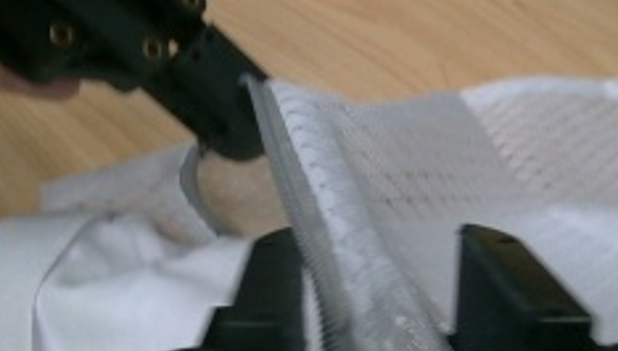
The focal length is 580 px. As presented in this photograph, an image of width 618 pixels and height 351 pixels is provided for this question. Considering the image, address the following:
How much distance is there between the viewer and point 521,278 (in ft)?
0.25

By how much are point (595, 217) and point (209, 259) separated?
0.16m

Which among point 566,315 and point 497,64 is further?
point 497,64

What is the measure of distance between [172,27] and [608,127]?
0.20 meters

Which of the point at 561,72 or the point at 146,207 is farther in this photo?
the point at 561,72

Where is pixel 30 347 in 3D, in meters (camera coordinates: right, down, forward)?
(-0.100, 0.062, 0.205)

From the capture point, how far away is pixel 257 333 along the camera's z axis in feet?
0.23

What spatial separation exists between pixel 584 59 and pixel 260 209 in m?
0.18

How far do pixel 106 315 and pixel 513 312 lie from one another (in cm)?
17.2

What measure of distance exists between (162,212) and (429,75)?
0.14 m

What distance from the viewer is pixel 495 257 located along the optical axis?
85 millimetres

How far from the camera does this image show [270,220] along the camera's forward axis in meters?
0.24

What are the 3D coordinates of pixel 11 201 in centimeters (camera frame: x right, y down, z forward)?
(-13.0, 1.2, 25.6)

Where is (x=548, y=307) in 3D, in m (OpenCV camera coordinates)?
(0.030, 0.017, 0.069)

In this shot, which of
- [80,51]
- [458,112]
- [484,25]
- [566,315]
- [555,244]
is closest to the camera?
[566,315]

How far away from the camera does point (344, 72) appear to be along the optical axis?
0.29 m

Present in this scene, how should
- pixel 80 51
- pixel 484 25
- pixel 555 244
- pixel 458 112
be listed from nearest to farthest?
pixel 80 51 < pixel 555 244 < pixel 458 112 < pixel 484 25

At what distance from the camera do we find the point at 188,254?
0.22m

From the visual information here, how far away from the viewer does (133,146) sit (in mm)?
270

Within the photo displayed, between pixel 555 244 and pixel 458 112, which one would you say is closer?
pixel 555 244

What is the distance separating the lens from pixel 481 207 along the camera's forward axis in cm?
23.2

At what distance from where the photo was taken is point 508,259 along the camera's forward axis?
0.274 ft

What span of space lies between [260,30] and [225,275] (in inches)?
5.85
